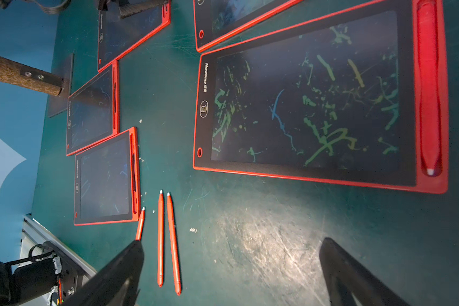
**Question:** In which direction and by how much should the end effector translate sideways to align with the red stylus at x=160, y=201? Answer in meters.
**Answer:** 0.098 m to the left, approximately.

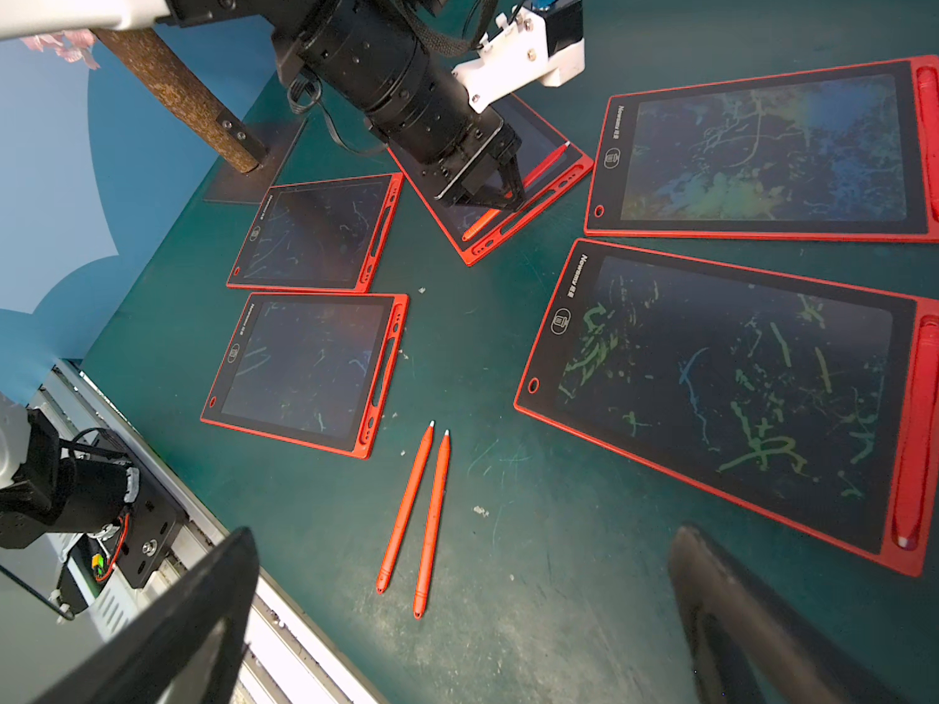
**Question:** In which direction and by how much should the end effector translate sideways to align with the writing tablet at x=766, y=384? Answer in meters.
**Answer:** 0.194 m to the right, approximately.

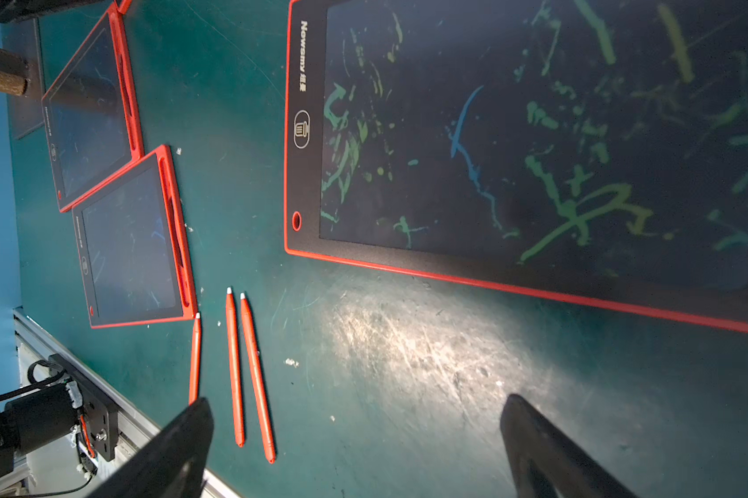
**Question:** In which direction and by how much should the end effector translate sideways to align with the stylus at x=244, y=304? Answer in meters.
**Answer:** 0.080 m to the left, approximately.

